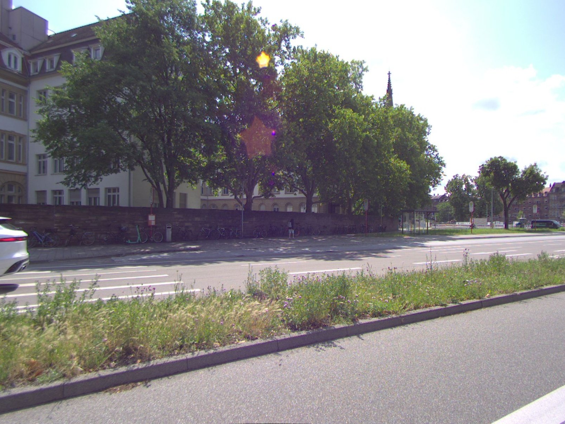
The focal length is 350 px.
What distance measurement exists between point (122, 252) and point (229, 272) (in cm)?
928

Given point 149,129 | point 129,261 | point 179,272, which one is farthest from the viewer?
point 149,129

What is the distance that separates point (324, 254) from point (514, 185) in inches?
2000

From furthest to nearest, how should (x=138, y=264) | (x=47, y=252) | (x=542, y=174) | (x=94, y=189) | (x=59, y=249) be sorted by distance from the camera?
1. (x=542, y=174)
2. (x=94, y=189)
3. (x=59, y=249)
4. (x=47, y=252)
5. (x=138, y=264)

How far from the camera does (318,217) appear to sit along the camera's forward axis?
36.7m

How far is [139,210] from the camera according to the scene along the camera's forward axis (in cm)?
2246

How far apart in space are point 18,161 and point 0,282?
33162mm

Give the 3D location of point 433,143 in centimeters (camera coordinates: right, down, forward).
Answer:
(2459, -1068, 5769)

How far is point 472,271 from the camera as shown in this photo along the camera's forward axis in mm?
8206

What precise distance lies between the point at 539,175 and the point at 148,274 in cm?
6047

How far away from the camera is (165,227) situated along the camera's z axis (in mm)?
22779

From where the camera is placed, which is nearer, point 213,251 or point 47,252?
point 47,252

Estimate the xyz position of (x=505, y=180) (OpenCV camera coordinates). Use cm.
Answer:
(3302, -448, 5267)

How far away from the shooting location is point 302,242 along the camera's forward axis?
24.1 metres

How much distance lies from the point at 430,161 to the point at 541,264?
130ft

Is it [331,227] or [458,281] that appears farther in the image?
[331,227]

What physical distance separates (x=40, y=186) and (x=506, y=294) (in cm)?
3906

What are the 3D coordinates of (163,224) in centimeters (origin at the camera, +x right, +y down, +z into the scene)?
(-793, 79, 2294)

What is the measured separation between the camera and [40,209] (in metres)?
18.8

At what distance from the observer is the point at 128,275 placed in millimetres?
9392

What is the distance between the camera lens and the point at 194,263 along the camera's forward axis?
485 inches

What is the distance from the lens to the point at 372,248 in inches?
792

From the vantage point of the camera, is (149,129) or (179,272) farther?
(149,129)
